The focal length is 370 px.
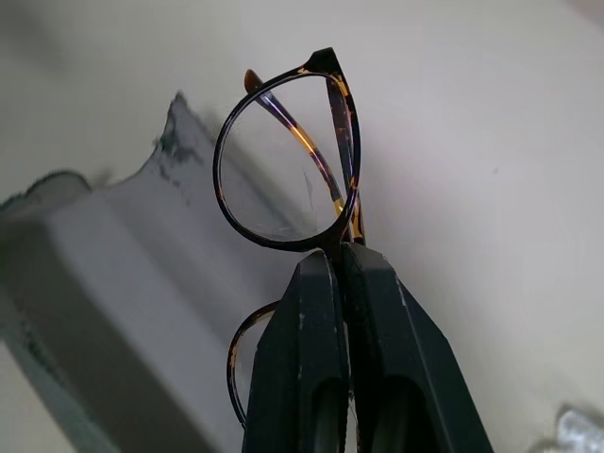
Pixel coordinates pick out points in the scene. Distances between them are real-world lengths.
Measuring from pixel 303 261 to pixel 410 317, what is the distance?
28mm

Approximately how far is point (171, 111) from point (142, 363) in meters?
0.14

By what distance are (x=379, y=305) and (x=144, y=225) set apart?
0.15 metres

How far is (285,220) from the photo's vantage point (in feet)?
0.67

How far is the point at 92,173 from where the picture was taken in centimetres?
19.3

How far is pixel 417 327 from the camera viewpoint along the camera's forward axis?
0.07m

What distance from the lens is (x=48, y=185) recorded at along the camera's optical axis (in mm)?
185

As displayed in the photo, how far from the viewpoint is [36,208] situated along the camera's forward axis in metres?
0.18

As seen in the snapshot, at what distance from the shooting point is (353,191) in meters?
0.10

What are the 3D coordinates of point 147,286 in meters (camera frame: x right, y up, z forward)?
(-0.072, -0.029, 0.177)

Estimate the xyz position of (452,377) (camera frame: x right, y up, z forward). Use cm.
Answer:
(2.5, -2.5, 6.1)

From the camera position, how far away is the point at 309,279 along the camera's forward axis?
7.7cm

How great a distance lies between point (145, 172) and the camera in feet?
0.65

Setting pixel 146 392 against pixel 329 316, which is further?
pixel 146 392

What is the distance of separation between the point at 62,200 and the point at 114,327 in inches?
2.77

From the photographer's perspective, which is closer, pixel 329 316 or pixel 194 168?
pixel 329 316

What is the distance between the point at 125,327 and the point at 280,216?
0.09m

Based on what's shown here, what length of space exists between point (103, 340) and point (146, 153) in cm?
9.9

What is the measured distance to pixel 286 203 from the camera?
0.21 meters

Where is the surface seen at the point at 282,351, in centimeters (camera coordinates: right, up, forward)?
(-0.3, -2.2, 6.5)

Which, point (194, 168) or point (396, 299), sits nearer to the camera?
point (396, 299)
